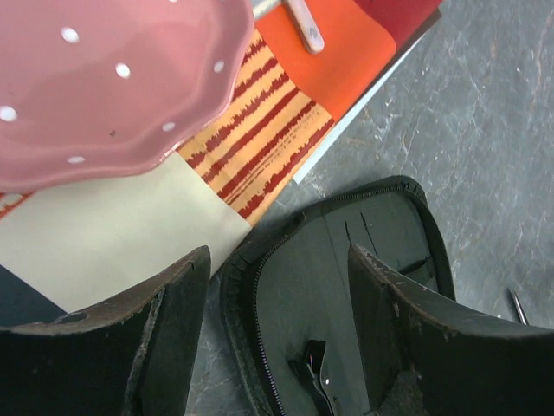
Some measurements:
**is the point at x=5, y=309 further away than 6cm from cam
True or false?**
True.

**which is deeper the point at x=61, y=132 or the point at x=340, y=283
Reply in plain English.**
The point at x=340, y=283, by depth.

**I'm trying to tell which is farther from the camera, the point at x=107, y=148 or the point at x=513, y=61. Reply in plain English.**
That's the point at x=513, y=61.

**Give an estimate of the distance between the point at x=107, y=148 and the point at x=61, y=132. Reply in plain English.**
The distance is about 2.0cm.

